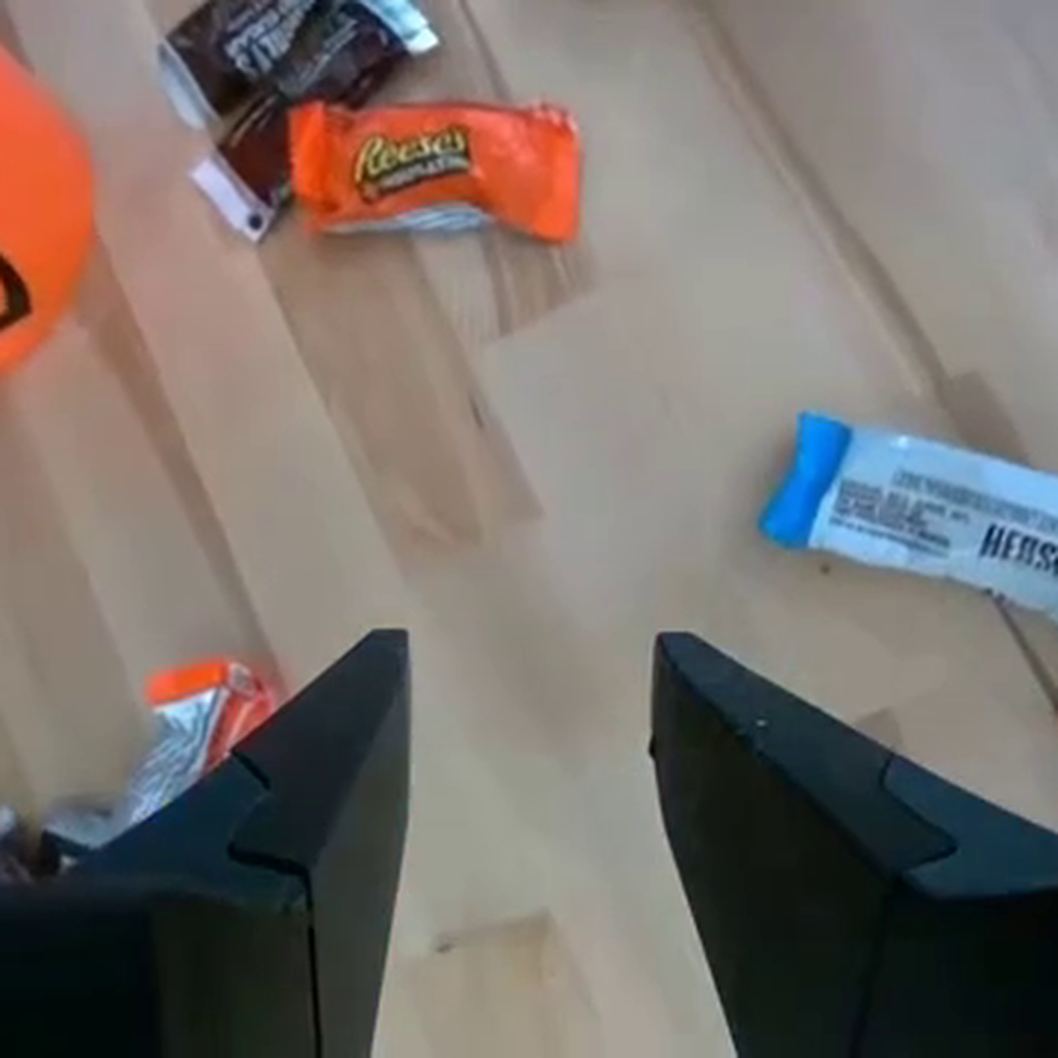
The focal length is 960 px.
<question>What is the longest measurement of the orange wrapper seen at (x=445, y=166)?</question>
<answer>78 mm.</answer>
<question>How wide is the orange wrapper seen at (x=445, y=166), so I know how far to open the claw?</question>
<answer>30 mm.</answer>
